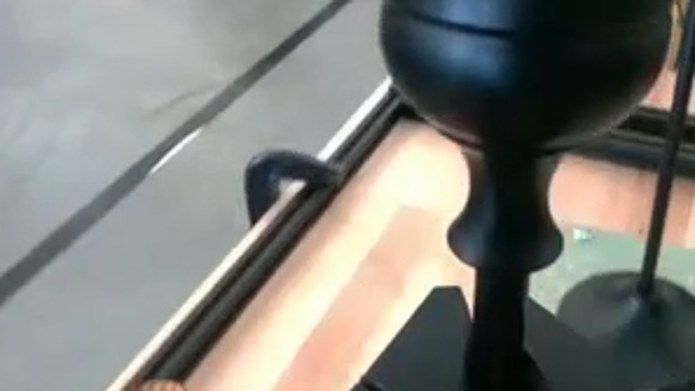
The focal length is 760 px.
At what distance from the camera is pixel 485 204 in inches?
3.19

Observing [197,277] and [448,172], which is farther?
[197,277]

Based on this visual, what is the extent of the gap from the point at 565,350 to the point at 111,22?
3.202 m

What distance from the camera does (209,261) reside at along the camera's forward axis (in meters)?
1.944

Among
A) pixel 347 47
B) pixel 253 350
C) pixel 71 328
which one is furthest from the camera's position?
pixel 347 47

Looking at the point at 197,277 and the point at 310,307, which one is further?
the point at 197,277

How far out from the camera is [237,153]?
2.316 m

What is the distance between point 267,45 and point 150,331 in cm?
137.2

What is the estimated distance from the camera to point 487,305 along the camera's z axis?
0.087m

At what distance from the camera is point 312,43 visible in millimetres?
2821

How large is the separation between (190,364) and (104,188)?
183.4 centimetres

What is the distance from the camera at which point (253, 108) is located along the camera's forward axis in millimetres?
2501

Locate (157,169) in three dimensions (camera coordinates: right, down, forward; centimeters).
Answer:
(-55.1, -7.6, 228.0)

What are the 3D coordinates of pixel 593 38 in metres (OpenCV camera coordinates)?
(0.023, -0.014, 0.068)

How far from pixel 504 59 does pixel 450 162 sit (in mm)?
586

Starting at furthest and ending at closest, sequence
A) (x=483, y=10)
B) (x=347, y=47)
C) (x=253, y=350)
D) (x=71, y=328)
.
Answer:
(x=347, y=47) > (x=71, y=328) > (x=253, y=350) > (x=483, y=10)

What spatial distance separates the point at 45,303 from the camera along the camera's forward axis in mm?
1884

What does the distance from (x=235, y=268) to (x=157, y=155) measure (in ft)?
6.094

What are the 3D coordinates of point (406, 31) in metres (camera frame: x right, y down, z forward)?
(0.006, -0.016, 0.075)

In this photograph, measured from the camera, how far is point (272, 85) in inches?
102.92

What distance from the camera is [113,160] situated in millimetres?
2330

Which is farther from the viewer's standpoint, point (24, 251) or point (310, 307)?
point (24, 251)
